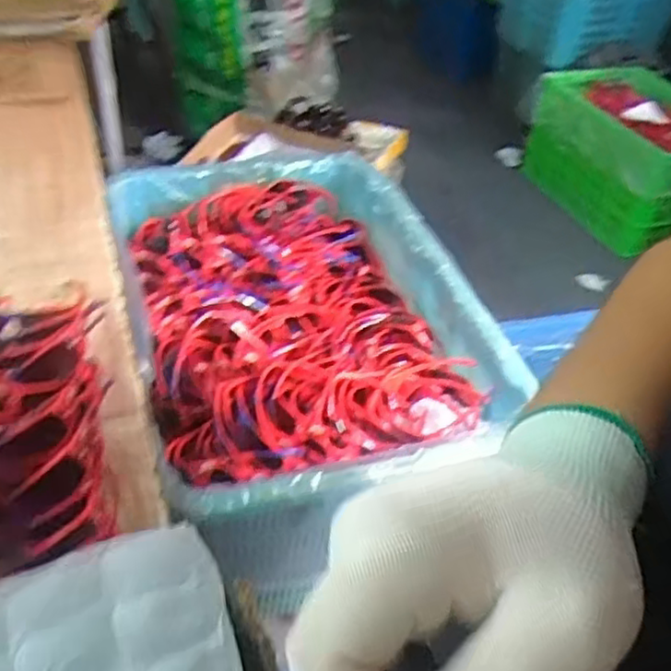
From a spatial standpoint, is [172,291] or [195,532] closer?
[195,532]

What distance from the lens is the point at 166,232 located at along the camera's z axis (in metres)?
1.086

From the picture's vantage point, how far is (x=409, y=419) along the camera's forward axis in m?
0.895

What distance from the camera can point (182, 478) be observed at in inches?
27.55

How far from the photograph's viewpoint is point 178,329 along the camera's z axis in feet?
3.235

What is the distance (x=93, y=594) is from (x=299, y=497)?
0.983 feet

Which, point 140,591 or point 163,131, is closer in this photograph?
point 140,591

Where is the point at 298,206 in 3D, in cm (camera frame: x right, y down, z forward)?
(-6.6, -22.7, 122.4)

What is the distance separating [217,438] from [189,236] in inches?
16.03

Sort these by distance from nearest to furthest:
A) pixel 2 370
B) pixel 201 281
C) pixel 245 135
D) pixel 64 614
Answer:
1. pixel 64 614
2. pixel 2 370
3. pixel 201 281
4. pixel 245 135

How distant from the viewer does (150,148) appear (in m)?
2.624

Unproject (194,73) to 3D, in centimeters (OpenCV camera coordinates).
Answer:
(-47.6, -88.8, 234.8)

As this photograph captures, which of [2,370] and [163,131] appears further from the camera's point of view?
[163,131]

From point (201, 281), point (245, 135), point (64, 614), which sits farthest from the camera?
point (245, 135)

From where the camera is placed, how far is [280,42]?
2.515 metres

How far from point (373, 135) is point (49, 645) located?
1993 mm

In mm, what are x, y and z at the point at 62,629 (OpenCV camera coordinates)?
(-160, 172, 407)

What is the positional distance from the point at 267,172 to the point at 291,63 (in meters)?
1.660

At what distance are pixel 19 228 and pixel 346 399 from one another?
0.491 metres

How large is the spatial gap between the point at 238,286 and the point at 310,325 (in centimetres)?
12.2

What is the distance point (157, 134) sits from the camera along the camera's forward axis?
2.568 metres

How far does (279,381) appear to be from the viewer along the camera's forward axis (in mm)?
852

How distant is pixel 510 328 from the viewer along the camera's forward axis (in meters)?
1.511
